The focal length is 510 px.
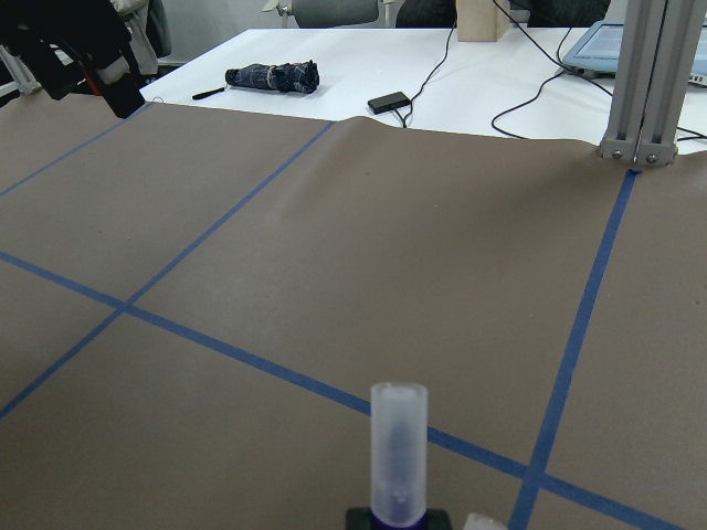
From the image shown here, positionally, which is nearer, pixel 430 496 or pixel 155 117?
pixel 430 496

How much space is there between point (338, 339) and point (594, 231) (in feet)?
0.84

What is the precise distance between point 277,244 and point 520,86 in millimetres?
656

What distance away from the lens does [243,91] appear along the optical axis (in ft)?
3.93

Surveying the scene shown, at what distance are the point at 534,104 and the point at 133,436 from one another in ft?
2.68

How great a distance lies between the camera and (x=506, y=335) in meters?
0.40

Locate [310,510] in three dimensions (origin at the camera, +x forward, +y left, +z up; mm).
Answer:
(323, 27, -157)

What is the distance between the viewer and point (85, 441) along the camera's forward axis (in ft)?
1.29

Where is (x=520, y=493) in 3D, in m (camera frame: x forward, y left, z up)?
(0.308, -0.101, -0.139)

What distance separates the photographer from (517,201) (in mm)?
524

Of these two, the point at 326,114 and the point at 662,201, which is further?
the point at 326,114

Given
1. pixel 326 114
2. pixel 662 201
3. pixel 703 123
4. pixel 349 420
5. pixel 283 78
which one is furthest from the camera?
pixel 283 78

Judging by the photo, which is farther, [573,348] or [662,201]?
[662,201]

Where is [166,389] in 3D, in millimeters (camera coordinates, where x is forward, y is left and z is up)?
(419, 154, -104)

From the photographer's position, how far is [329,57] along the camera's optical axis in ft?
4.15

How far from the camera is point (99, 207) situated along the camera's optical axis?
673 mm

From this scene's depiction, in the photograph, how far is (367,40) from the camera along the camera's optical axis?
4.330 feet

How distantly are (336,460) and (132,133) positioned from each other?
0.70 m

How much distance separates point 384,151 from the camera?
2.137ft

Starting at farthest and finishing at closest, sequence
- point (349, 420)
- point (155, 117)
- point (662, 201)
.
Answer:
point (155, 117)
point (662, 201)
point (349, 420)

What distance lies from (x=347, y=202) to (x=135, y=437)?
0.32 m

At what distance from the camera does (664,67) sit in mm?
464

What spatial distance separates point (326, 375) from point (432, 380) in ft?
0.27
